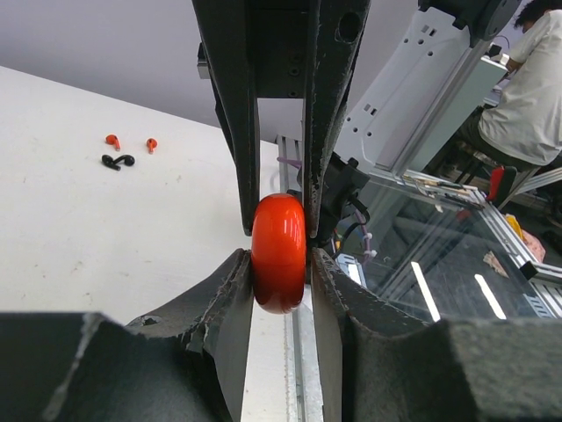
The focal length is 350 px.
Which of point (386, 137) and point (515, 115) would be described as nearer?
point (386, 137)

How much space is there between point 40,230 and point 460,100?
0.77 meters

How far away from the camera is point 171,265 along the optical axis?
0.41 meters

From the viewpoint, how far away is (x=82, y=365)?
3.3 centimetres

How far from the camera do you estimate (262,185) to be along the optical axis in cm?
59.4

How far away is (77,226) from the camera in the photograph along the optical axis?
407 mm

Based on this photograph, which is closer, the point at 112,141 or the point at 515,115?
the point at 112,141

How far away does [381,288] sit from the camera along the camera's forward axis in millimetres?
501

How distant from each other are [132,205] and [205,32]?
0.39m

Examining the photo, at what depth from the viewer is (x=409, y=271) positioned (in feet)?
1.81

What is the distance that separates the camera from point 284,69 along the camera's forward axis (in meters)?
0.17

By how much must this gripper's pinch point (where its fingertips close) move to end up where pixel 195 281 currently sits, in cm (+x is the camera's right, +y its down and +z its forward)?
(-10.1, 6.1, 25.3)

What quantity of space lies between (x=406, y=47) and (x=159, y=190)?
373mm

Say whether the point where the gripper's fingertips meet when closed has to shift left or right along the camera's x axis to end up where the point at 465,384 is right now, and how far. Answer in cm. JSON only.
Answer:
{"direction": "right", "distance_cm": 1.6}

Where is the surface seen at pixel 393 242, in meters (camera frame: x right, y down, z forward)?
(0.196, 0.048, 0.600)

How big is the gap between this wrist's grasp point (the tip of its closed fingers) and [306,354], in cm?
26.7

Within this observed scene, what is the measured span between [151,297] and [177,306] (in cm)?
31.4

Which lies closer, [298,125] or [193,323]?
[193,323]

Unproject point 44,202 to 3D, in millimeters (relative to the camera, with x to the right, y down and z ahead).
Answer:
(-289, -14, 416)

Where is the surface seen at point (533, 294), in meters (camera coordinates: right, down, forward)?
(0.458, 0.145, 0.619)

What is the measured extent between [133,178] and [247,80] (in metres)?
0.43

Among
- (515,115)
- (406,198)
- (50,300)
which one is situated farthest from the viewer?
(515,115)

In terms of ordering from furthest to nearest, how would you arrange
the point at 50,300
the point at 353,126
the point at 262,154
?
the point at 262,154 > the point at 353,126 > the point at 50,300

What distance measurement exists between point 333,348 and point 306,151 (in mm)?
76

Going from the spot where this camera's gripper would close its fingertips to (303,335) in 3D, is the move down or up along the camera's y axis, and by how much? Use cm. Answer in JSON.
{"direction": "down", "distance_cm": 12.1}

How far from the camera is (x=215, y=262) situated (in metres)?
0.43

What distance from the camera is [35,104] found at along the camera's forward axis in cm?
55.8
